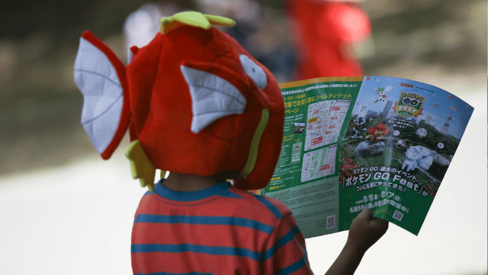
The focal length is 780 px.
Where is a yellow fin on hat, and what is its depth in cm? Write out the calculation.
Location: (193, 21)
Opposite edges: (161, 22), (234, 21)
Span in the image = √((234 − 161)² + (22 − 21)²) = 73 px
Real span ≈ 12.0 cm
Depth = focal length × real span ÷ span in the image = 780 × 12.0 ÷ 73 = 128.2 cm
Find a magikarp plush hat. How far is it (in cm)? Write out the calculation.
Location: (183, 103)
Opposite edges: (75, 72), (282, 131)
Span in the image = √((282 − 75)² + (131 − 72)²) = 215 px
Real span ≈ 36.1 cm
Depth = focal length × real span ÷ span in the image = 780 × 36.1 ÷ 215 = 131.0 cm
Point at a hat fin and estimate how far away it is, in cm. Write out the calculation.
Location: (101, 93)
Opposite edges: (91, 32), (110, 154)
Span in the image = √((110 − 91)² + (154 − 32)²) = 123 px
Real span ≈ 20.7 cm
Depth = focal length × real span ÷ span in the image = 780 × 20.7 ÷ 123 = 131.3 cm
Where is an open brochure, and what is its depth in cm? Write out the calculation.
Location: (364, 150)
Opposite edges: (255, 191), (470, 116)
Span in the image = √((470 − 255)² + (191 − 116)²) = 228 px
Real span ≈ 42.6 cm
Depth = focal length × real span ÷ span in the image = 780 × 42.6 ÷ 228 = 145.7 cm
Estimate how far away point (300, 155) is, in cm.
150.1
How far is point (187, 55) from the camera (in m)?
1.306
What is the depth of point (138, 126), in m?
1.322
